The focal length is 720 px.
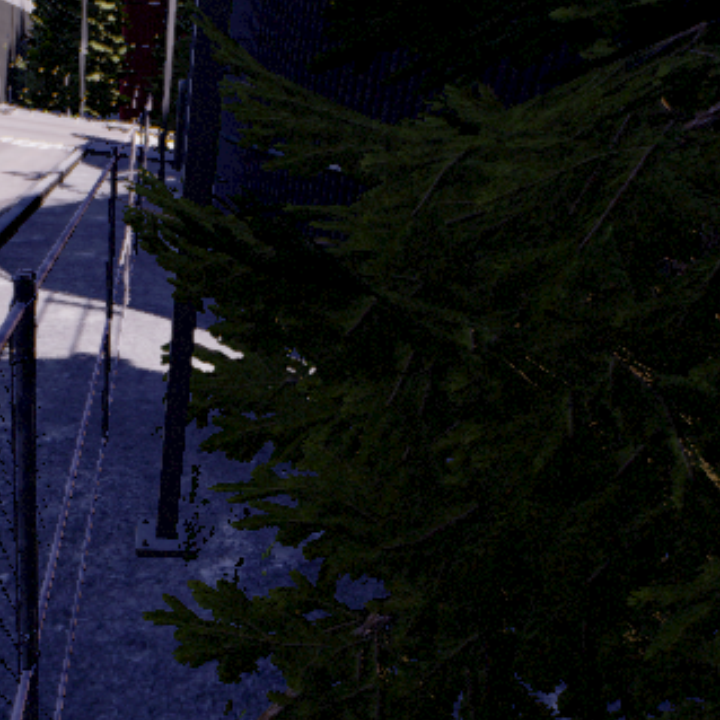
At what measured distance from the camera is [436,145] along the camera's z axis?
5.04 m

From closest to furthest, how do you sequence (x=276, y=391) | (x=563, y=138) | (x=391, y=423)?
(x=391, y=423) < (x=563, y=138) < (x=276, y=391)

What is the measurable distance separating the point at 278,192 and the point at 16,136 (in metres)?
33.6

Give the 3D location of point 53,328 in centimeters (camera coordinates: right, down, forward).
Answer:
(-513, -50, 1172)

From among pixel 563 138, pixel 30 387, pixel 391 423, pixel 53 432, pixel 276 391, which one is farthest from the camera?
pixel 53 432

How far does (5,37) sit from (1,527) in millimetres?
66360

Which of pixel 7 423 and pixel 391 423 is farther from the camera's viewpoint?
pixel 7 423

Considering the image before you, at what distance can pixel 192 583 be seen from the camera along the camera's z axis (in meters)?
3.62

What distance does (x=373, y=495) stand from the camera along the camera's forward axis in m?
4.71

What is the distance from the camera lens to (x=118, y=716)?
14.4 feet

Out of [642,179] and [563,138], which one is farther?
[563,138]

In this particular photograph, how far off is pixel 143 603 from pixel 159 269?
39.1ft

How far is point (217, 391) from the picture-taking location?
22.0 feet

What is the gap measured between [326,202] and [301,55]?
2363 mm

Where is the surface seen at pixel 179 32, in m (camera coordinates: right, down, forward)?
(-10.17, -17.63, 41.78)

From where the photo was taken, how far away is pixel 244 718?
181 inches

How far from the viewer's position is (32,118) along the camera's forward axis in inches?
2144

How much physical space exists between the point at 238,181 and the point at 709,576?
12.7 m

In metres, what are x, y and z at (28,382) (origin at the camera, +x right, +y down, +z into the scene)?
(-1.16, 0.08, 2.41)

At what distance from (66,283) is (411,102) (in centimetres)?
778

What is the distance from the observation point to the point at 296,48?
41.0ft

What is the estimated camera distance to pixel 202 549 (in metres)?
6.39

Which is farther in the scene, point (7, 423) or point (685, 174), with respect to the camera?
point (7, 423)
